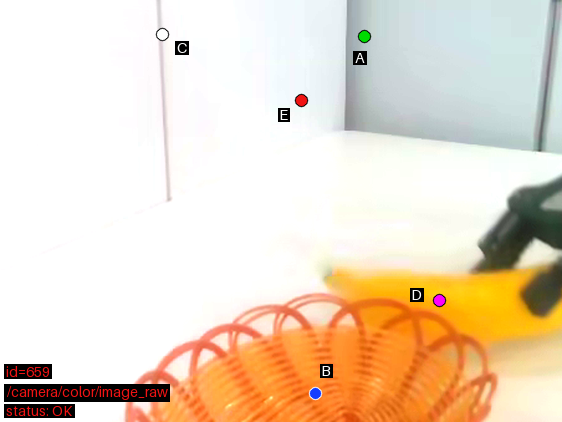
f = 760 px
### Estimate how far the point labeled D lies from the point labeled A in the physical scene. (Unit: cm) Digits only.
61.6

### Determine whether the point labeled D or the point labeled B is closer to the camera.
point labeled B

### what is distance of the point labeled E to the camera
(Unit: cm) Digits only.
90.9

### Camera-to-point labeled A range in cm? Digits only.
98.6

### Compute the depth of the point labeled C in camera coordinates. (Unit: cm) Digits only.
66.3

